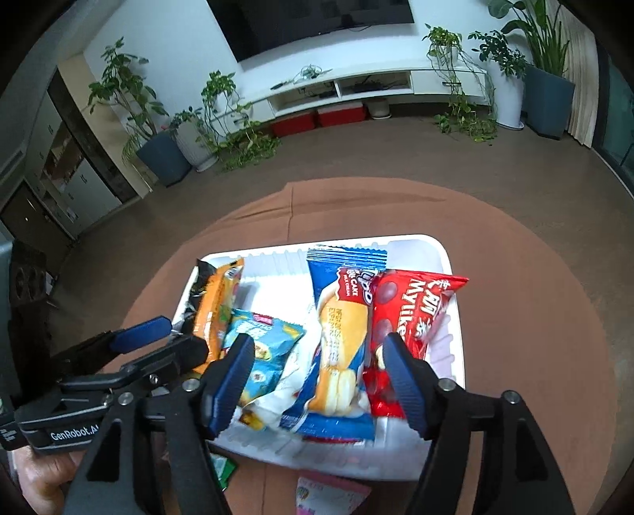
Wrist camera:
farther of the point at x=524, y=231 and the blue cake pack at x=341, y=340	the point at x=524, y=231
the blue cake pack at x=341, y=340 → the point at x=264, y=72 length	222.0cm
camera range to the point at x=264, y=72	146.1cm
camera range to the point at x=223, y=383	7.6cm
